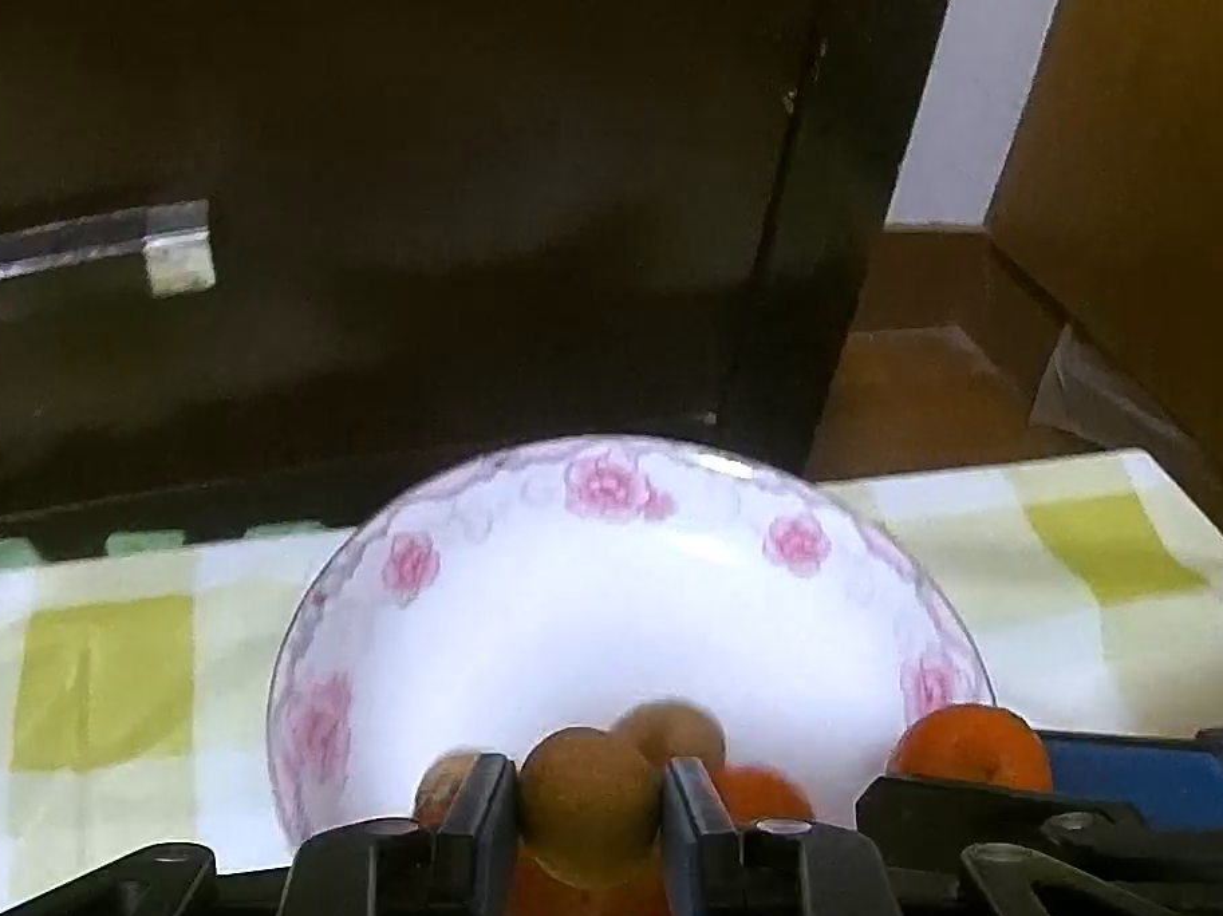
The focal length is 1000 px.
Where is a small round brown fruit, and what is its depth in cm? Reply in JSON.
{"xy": [590, 792], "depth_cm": 14.2}
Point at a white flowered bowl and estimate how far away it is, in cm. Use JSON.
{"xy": [568, 580], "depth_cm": 29.7}
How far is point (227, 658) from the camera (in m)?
0.28
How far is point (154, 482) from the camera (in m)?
0.32
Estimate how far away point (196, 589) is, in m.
0.29
